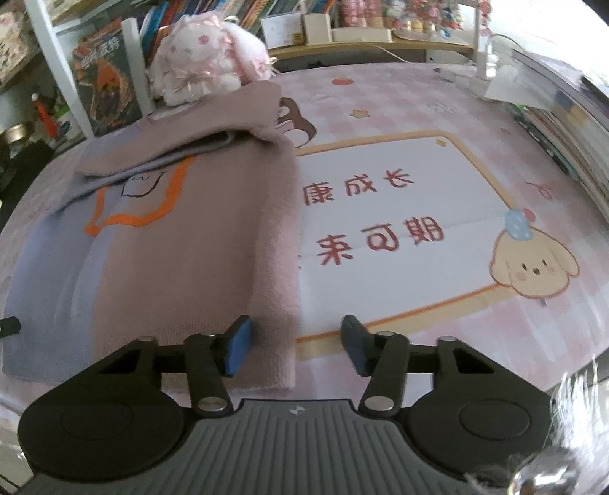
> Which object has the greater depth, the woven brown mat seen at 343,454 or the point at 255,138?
I can't answer that: there isn't a woven brown mat in the photo.
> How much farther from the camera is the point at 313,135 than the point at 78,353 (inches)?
5.4 in
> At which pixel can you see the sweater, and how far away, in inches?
183,267, 8.1 in
